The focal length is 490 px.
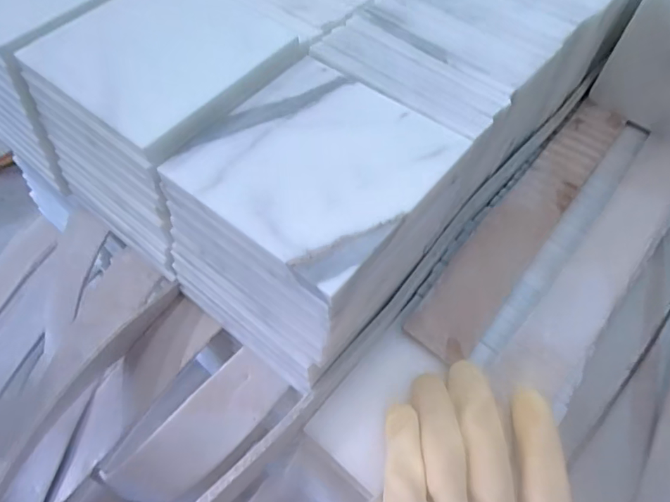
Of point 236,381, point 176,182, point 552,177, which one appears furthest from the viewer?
point 552,177

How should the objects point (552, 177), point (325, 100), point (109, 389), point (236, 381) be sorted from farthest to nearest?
point (552, 177) → point (109, 389) → point (236, 381) → point (325, 100)

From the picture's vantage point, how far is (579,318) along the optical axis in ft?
0.89

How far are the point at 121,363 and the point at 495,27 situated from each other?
29.5 cm

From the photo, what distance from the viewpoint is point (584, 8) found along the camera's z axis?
0.28 meters

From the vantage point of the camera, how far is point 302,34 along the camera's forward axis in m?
0.26

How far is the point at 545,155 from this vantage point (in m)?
0.35

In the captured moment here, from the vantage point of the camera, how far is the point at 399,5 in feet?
0.92

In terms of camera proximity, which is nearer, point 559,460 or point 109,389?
point 559,460

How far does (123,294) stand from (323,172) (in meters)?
0.18

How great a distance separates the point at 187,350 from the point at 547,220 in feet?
0.78

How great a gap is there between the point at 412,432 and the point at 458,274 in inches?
3.97

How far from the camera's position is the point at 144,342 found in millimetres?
292

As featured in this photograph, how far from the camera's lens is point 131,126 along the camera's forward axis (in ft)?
0.71

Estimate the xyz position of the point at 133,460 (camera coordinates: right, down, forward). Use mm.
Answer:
(-113, 118, 274)

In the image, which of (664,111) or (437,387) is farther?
(664,111)

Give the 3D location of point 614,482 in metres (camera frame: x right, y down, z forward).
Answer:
(0.189, 0.157, 0.329)

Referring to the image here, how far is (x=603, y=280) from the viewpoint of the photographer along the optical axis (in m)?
0.28

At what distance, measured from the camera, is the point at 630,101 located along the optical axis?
356 mm

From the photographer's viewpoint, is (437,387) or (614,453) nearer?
(437,387)

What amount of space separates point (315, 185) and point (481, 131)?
3.31 inches

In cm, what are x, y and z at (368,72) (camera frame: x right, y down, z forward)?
(1.7, -9.0, 24.6)

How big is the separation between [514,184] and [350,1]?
0.533 ft
